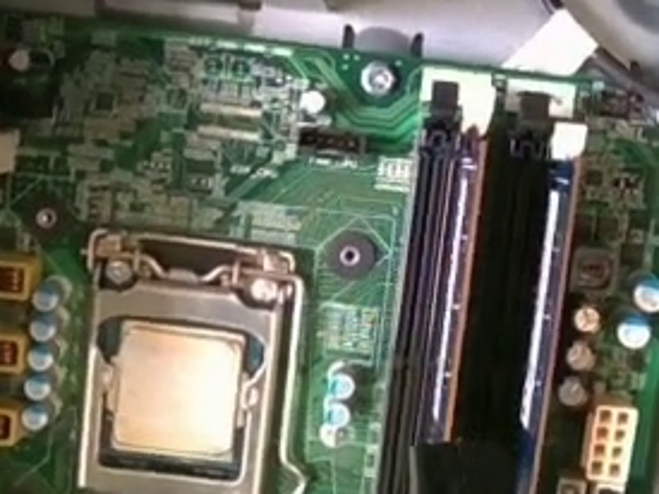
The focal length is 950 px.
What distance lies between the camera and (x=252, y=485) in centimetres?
23.8

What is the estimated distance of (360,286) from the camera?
23.4cm

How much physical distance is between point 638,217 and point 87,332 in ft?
0.450

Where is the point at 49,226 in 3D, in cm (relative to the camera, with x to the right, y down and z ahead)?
(-6.8, -0.5, 23.6)

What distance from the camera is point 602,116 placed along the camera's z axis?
22.5 cm

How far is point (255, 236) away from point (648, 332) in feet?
0.319

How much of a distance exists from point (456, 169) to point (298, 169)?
3.8cm

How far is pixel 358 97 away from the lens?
8.95 inches

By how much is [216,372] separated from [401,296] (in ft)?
0.159

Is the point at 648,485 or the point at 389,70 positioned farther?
the point at 648,485

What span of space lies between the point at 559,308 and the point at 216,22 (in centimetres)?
10.7

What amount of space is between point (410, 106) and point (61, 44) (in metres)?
0.086

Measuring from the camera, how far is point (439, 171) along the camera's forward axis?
22.4cm

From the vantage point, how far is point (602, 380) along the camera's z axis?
0.754ft

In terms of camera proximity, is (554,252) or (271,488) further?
(271,488)

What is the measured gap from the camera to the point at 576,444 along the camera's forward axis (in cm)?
22.9

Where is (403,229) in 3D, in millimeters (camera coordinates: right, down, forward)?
(18, -5, 230)

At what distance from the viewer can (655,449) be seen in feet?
0.803

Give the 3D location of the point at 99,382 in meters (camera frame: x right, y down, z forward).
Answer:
(-0.056, 0.033, 0.236)

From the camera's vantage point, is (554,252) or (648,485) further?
(648,485)

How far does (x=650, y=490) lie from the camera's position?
9.70 inches
